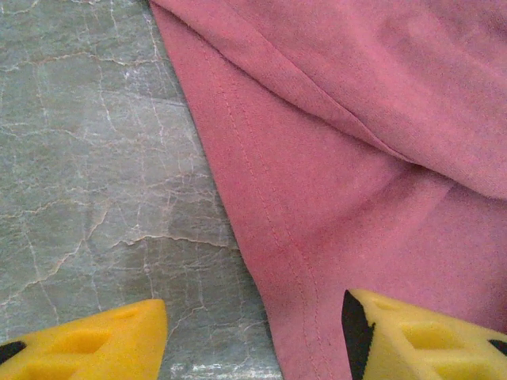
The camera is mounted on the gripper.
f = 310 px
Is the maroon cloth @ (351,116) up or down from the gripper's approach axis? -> Up
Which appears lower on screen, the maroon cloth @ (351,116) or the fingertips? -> The fingertips
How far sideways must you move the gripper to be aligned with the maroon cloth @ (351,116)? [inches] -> Right 1.7 inches
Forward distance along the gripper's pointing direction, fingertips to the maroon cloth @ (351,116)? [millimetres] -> About 69 millimetres
